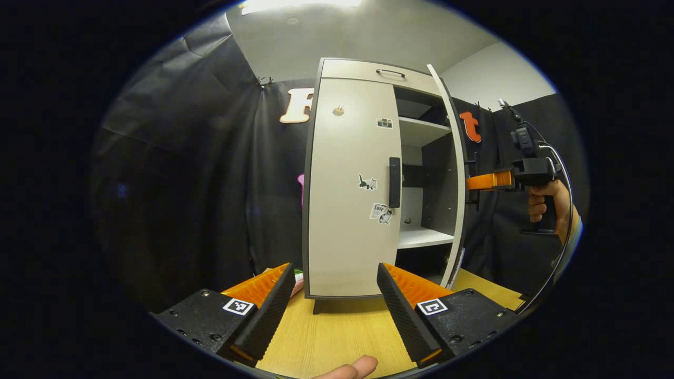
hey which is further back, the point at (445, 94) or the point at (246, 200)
Measured from the camera, the farther of the point at (445, 94) and the point at (246, 200) is the point at (246, 200).

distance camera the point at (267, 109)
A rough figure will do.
Looking through the camera, the point at (267, 109) is about 819mm away.

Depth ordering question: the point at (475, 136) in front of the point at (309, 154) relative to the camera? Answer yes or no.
No

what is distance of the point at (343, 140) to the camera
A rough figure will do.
The depth of the point at (343, 140) is 425mm.

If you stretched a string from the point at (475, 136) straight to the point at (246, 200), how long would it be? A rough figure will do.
Measured in 3D, the distance from the point at (475, 136) to the point at (246, 200) is 1485mm.

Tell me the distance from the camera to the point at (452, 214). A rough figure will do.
The point at (452, 214) has a depth from the camera of 496mm.

